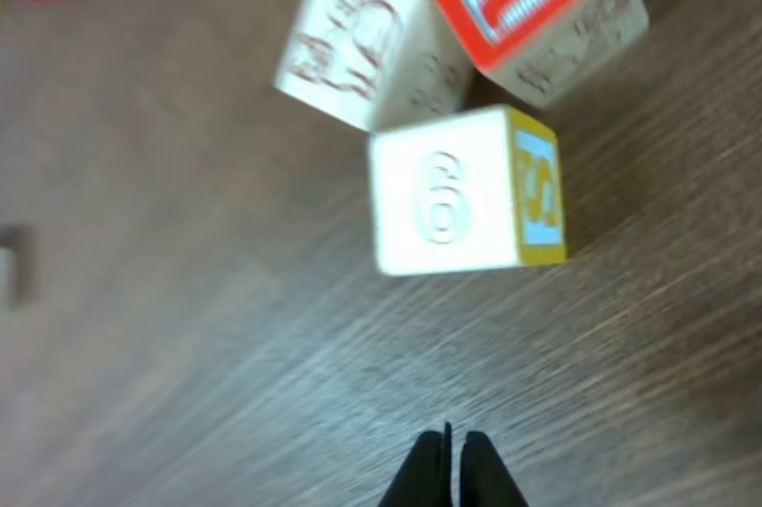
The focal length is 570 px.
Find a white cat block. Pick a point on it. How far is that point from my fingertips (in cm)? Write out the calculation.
Where the fingertips would meet: pixel (453, 458), depth ≈ 9.5 cm
White cat block: pixel (376, 65), depth ≈ 11.6 cm
Ahead = object depth − fingertip depth = 11.6 − 9.5 = 2.1 cm
Right of the fingertips ≈ -1.6 cm
Down from the fingertips ≈ -7.2 cm
Straight-line distance = √(ahead² + right² + down²) = √(2.1² + (-1.6)² + (-7.2)²) = 7.7 cm
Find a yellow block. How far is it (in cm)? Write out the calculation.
Location: (539, 214)
Edges: (533, 120), (542, 264)
Size in the image = √((542 − 533)² + (264 − 120)²) = 144 px
True size ≈ 2.9 cm
Distance from the camera = focal length × true size / size in the image = 570 × 2.9 / 144 = 11.5 cm
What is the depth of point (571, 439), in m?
0.127
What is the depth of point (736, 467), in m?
0.111
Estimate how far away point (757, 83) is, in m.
0.110
